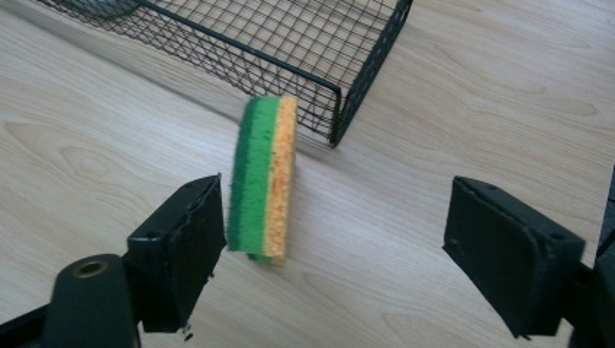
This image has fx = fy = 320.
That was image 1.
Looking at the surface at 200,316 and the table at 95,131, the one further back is the table at 95,131.
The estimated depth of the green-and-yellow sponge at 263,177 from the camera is 136 mm.
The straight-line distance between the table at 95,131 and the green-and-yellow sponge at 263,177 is 199 mm.
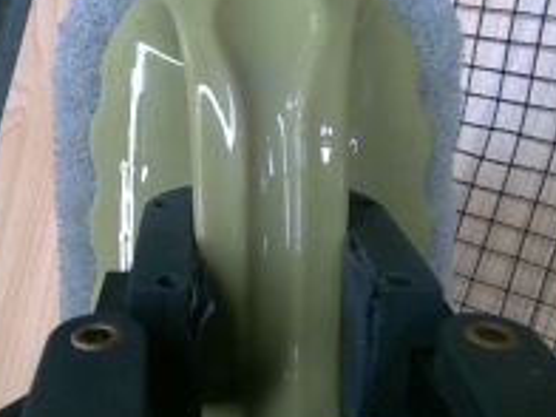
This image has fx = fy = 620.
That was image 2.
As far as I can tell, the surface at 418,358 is 79 mm from the camera.
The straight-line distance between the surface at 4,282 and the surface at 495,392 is 399 mm.
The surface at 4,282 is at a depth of 403 mm.
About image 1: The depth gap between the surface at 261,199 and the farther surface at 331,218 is 96 mm.
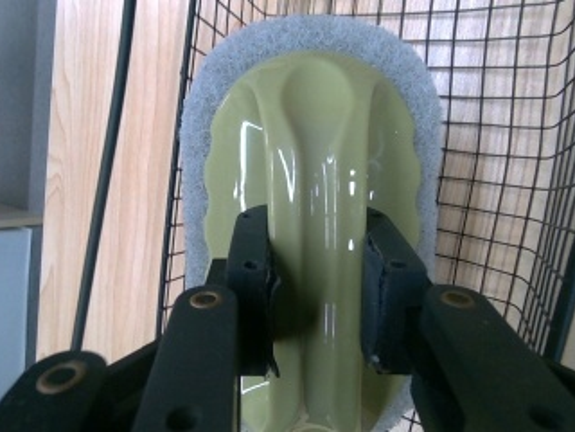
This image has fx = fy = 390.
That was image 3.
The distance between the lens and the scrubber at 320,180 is 85 mm.
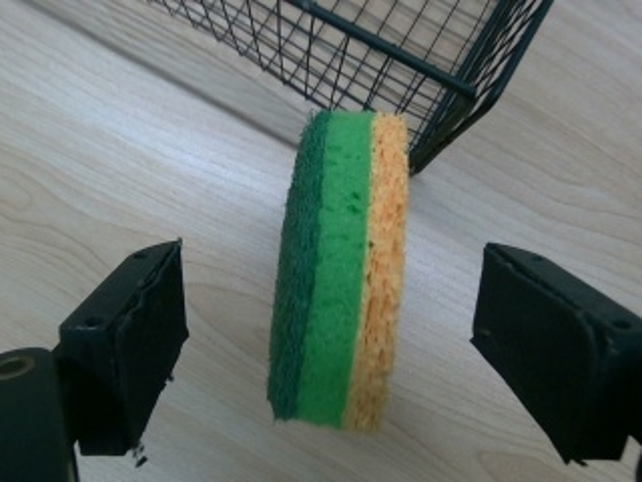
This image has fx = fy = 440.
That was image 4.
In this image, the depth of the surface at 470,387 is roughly 194 mm.
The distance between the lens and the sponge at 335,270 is 97 mm.
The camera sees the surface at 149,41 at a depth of 206 mm.
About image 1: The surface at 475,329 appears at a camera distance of 206 mm.
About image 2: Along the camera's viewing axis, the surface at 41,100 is 397 mm out.
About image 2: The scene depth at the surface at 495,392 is 65 mm.
